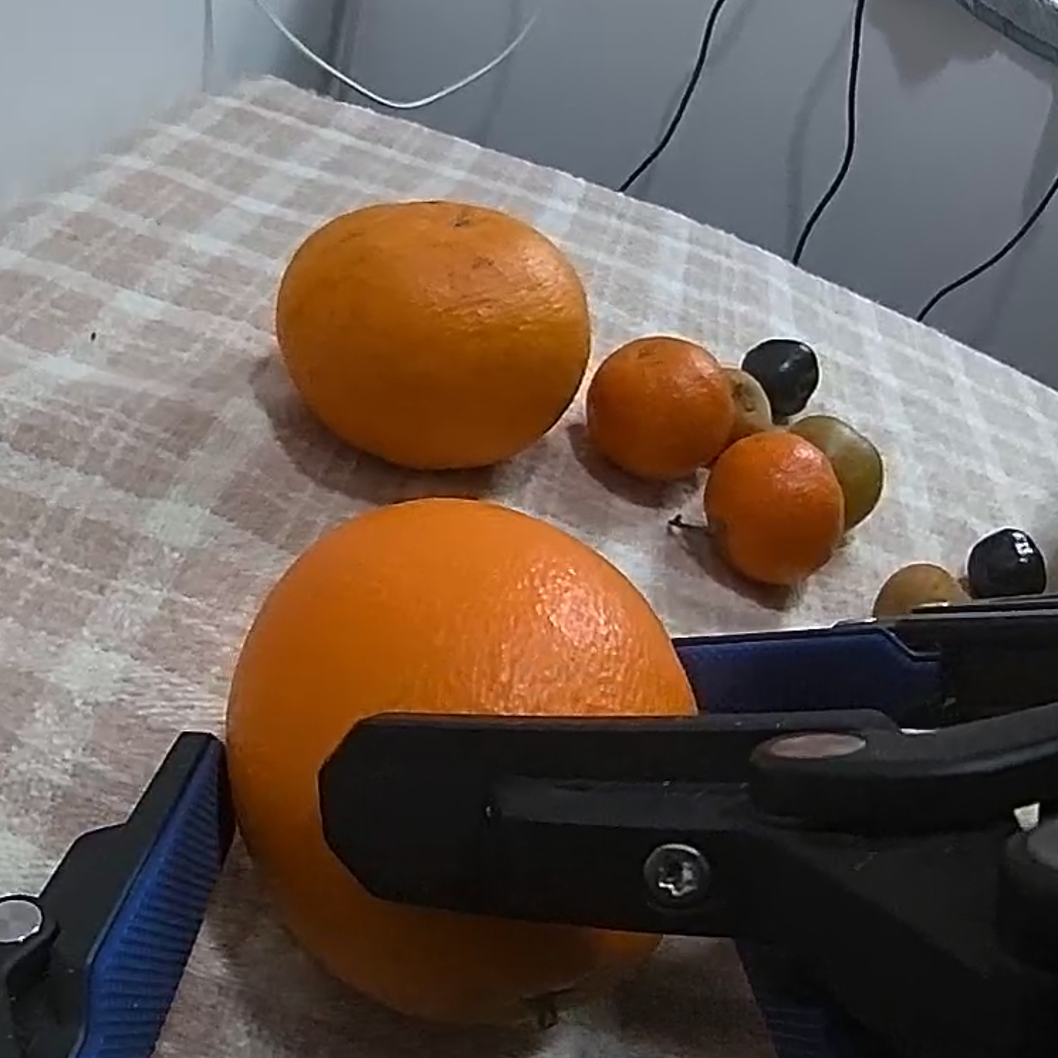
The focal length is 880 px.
I'm curious how wide the large orange at (429, 328) is. Give it in cm. No need to be exact. Tell me briefly.

I'd say 7 centimeters.

